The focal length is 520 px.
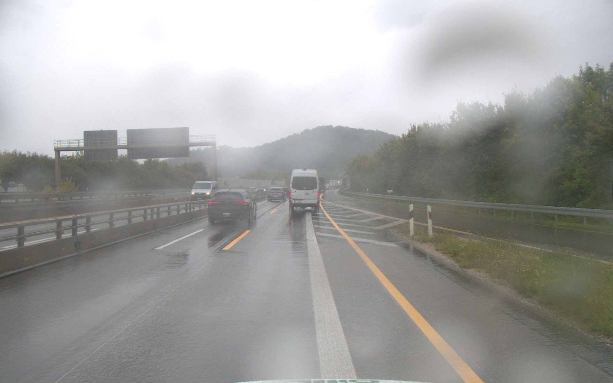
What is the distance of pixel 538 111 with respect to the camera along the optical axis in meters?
33.0

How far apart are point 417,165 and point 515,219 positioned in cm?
2810

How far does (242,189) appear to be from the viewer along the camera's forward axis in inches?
820

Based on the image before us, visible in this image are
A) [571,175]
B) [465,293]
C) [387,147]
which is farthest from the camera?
[387,147]

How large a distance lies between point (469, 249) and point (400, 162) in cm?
5050

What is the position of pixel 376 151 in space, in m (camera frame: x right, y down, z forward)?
(8.52, -4.66, 67.31)

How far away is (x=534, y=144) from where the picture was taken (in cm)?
3166

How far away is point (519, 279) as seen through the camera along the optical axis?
8.28 meters

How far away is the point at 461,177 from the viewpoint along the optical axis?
43.9m

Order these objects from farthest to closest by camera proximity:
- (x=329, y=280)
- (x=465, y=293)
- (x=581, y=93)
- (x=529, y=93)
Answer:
(x=529, y=93) > (x=581, y=93) > (x=329, y=280) > (x=465, y=293)

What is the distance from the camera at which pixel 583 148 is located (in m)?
30.5

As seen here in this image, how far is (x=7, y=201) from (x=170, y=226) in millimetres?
10584

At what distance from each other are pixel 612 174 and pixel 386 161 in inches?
1688

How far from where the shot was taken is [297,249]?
1261 inches

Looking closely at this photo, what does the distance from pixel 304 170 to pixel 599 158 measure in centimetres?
1623

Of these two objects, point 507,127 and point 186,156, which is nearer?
point 507,127

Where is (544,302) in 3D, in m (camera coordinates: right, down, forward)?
(3.28, 1.54, 7.27)

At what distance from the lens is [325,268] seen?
394 inches

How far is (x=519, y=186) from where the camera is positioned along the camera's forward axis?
3311 centimetres

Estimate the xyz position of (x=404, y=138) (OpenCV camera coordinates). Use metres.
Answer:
(10.54, -5.40, 58.66)

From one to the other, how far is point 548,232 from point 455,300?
767 inches

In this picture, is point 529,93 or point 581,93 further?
point 529,93

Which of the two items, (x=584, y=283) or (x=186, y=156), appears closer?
(x=584, y=283)
